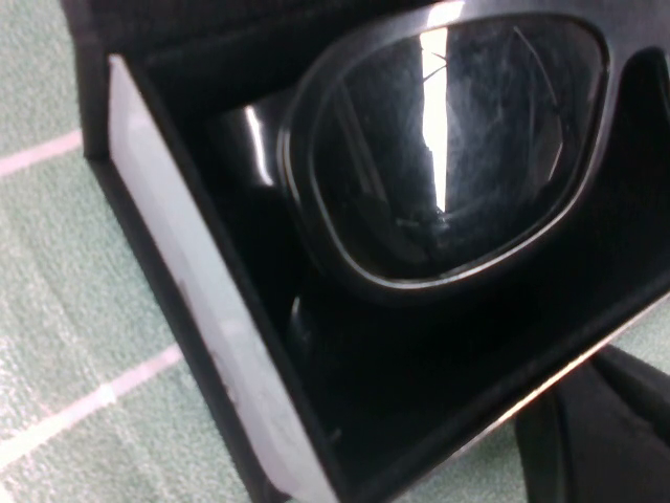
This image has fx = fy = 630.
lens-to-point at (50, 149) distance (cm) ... 10.8
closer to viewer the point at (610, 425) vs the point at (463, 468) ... point at (610, 425)
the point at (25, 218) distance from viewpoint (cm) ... 10.4
